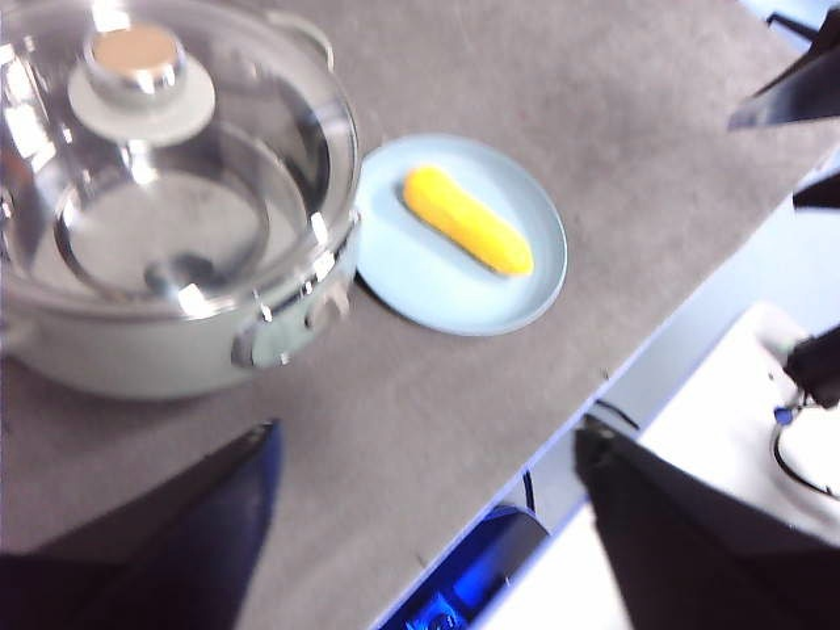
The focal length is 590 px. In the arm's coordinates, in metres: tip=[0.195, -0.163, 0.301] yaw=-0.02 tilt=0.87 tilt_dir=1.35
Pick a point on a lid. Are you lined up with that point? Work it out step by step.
Lid: pixel (171, 110)
Where the gripper would land if lowered straight down: (326, 568)
Gap right in the picture ≈ -0.109 m
Gap up in the picture ≈ 0.203 m
Picture right, in the arm's axes = (cos(yaw), sin(yaw)) = (cos(-0.02), sin(-0.02)) = (1.000, -0.020)
Picture up, in the arm's axes = (-sin(yaw), cos(yaw)) = (0.020, 1.000)
Move = gap right × picture right + gap up × picture up = -0.109 × (1.000, -0.020) + 0.203 × (0.020, 1.000) = (-0.105, 0.205) m
Target = tip + move = (0.195, -0.163) + (-0.105, 0.205) = (0.090, 0.042) m
Distance to move = √((-0.105)² + 0.205²) = 0.230 m
Lined up (within 0.02 m)? 0.230 ≥ 0.02, so no
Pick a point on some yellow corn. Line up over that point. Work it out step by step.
Yellow corn: pixel (433, 196)
Where the gripper would land if lowered straight down: (326, 568)
Gap right in the picture ≈ 0.062 m
Gap up in the picture ≈ 0.285 m
Picture right, in the arm's axes = (cos(yaw), sin(yaw)) = (cos(-0.02), sin(-0.02)) = (1.000, -0.020)
Picture up, in the arm's axes = (-sin(yaw), cos(yaw)) = (0.020, 1.000)
Move = gap right × picture right + gap up × picture up = 0.062 × (1.000, -0.020) + 0.285 × (0.020, 1.000) = (0.068, 0.284) m
Target = tip + move = (0.195, -0.163) + (0.068, 0.284) = (0.263, 0.121) m
Distance to move = √(0.068² + 0.284²) = 0.292 m
Lined up before moving (within 0.02 m)? 0.292 ≥ 0.02, so no
